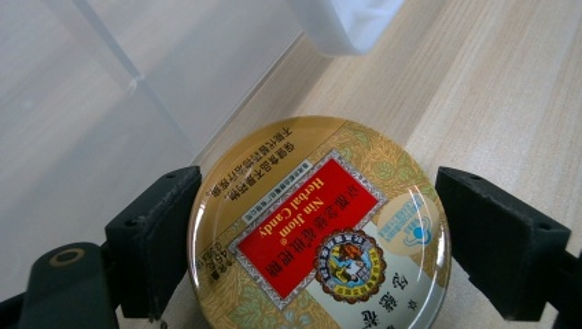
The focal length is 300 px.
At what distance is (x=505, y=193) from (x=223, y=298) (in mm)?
75

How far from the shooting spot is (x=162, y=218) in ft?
0.22

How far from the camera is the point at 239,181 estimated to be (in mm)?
85

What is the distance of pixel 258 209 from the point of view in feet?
0.27

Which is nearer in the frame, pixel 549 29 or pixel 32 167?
pixel 32 167

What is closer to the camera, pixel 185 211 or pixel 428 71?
pixel 185 211

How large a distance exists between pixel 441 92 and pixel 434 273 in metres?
0.08

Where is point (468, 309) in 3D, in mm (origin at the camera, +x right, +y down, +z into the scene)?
(57, 47, 95)

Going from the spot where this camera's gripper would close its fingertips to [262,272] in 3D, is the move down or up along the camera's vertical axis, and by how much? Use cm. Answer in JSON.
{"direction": "down", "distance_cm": 2.0}

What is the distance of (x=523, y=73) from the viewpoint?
127 millimetres

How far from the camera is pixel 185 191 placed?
0.260ft

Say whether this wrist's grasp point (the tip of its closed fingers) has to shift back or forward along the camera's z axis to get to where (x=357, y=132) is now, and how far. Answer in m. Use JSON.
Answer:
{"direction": "back", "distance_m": 0.023}

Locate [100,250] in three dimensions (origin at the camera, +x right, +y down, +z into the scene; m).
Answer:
(-0.041, 0.019, 0.064)

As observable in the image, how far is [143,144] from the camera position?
0.11 meters

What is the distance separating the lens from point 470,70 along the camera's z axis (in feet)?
0.42

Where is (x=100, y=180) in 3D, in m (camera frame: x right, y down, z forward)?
(-0.070, 0.006, 0.109)

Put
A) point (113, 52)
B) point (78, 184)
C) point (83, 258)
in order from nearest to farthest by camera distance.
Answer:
1. point (83, 258)
2. point (78, 184)
3. point (113, 52)

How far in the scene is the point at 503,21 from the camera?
137 millimetres

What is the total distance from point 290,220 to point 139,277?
0.125 feet

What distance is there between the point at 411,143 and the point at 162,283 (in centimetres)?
9.6

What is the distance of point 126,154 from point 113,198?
0.68 inches

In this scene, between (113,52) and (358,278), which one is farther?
(113,52)

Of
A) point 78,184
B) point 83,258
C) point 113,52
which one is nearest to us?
point 83,258

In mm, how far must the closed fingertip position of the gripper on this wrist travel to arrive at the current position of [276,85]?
44

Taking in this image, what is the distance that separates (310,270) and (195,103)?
8.1 cm

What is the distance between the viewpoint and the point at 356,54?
6.4 cm

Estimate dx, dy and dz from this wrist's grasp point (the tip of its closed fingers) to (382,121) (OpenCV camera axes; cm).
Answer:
(2.7, -2.5, 0.5)
